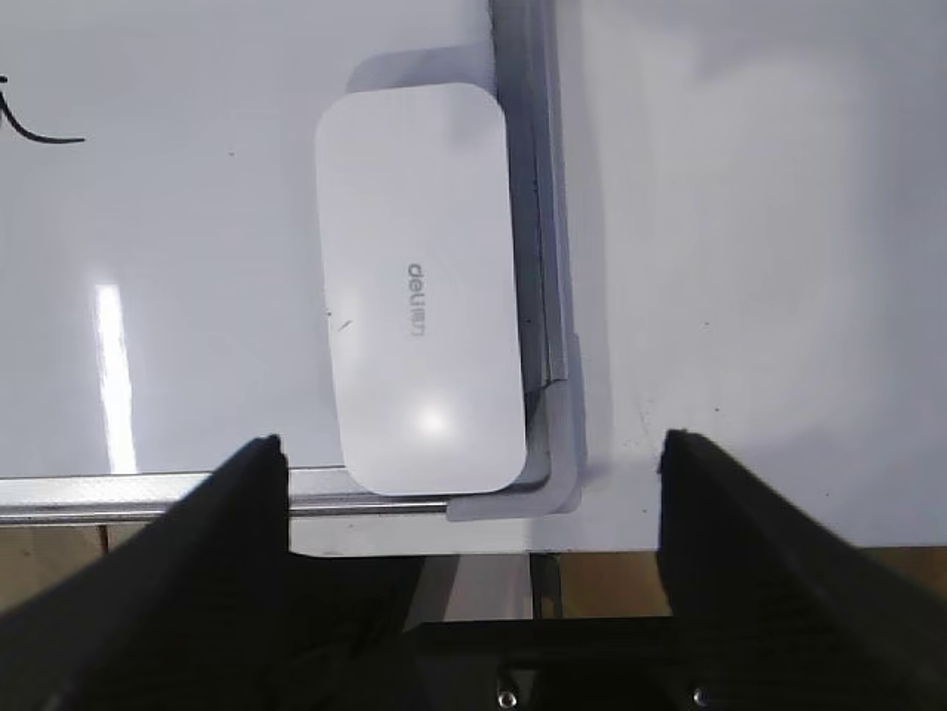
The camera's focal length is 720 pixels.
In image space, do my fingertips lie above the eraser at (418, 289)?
No.
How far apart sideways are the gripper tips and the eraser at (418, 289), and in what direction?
That's 1.4 cm left.
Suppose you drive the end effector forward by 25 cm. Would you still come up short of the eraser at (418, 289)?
no
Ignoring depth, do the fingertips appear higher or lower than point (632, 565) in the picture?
In the picture, the fingertips appear higher than point (632, 565).
